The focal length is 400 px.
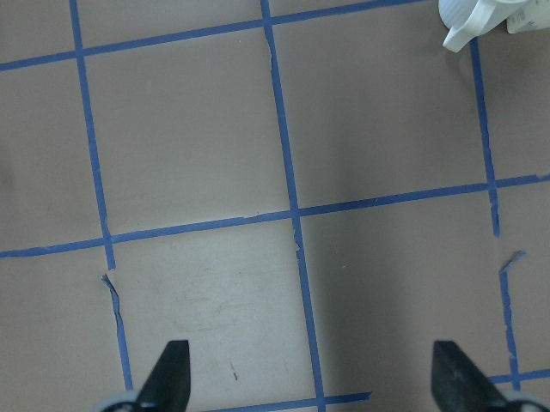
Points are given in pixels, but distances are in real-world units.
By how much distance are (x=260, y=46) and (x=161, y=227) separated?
0.846 ft

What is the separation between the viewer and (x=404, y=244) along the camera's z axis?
1.609 ft

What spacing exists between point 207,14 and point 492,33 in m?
0.35

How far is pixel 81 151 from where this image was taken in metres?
0.51

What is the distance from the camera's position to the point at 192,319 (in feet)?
1.66

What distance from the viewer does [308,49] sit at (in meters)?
0.49

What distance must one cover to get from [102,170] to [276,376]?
1.119 feet

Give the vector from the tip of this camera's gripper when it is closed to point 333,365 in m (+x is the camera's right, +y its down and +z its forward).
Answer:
(0.058, 0.140, 0.339)

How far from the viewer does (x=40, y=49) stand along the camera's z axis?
504 millimetres

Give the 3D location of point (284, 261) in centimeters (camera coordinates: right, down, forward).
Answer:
(0.8, 6.7, 49.8)

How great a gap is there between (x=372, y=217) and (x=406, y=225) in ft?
0.14

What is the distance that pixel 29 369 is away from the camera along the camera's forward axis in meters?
0.52

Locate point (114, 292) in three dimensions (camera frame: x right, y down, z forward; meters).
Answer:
(-0.208, 0.108, 0.509)

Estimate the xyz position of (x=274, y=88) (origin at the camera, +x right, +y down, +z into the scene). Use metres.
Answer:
(-0.003, -0.147, 0.492)

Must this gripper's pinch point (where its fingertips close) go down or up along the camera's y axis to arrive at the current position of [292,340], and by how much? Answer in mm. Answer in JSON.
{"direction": "down", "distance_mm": 109}

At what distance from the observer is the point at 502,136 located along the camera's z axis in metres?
0.48

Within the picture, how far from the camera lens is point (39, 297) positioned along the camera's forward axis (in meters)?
0.51

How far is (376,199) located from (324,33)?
0.702ft

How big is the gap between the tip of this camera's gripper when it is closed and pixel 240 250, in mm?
345

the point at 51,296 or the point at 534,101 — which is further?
the point at 51,296

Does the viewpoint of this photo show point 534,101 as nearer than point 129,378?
Yes

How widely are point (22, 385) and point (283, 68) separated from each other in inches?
20.87

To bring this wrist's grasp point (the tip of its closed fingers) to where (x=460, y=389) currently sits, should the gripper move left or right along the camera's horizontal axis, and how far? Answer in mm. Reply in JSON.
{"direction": "right", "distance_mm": 44}

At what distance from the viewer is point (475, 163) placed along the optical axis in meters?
0.48
